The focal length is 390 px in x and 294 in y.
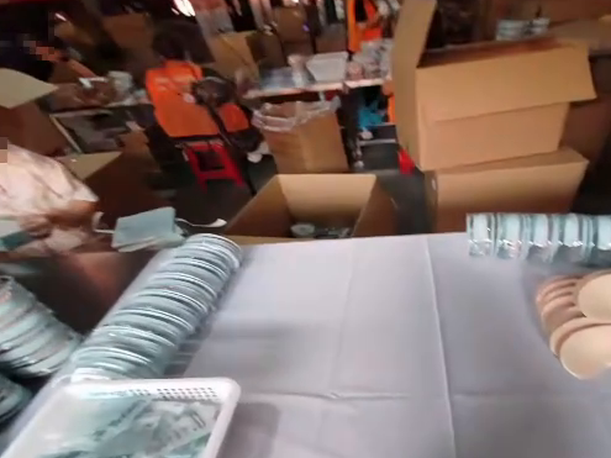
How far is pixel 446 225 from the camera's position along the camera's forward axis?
2037 millimetres

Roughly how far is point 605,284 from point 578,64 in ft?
4.408

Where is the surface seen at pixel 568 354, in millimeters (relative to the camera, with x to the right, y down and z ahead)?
(463, 287, 585)

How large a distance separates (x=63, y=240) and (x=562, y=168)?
2.211 metres

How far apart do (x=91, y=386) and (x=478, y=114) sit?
5.302 ft

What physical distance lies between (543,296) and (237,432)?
653 mm

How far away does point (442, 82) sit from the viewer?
5.020ft

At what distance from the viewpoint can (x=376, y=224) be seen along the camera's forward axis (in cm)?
177.9

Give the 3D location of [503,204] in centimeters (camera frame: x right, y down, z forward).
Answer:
(97.1, -16.2, 184.7)

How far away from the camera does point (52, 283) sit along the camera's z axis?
1884 mm

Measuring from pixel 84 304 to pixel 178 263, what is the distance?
1.243m

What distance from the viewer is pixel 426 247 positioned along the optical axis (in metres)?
1.015

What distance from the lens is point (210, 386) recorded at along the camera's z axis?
63.3 cm

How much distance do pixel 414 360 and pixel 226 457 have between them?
0.385 metres

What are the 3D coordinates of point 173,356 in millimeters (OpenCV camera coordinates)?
(-279, 366, 851)

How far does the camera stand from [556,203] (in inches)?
70.47

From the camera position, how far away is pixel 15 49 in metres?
4.039

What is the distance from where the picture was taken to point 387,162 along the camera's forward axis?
11.139 feet
